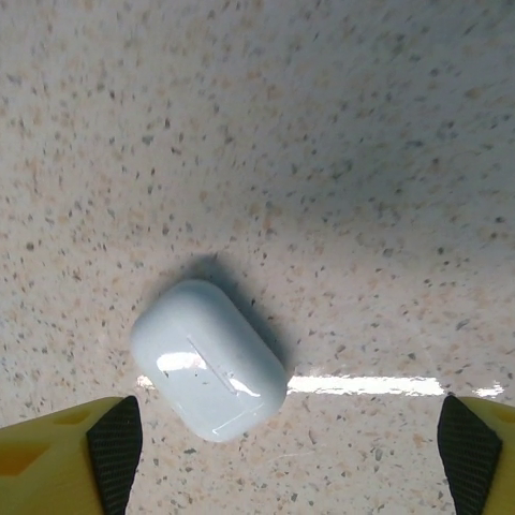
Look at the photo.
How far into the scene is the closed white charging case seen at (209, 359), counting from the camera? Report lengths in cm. Roughly 14.6 cm from the viewpoint.
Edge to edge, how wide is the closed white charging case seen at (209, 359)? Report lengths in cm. 5.7 cm
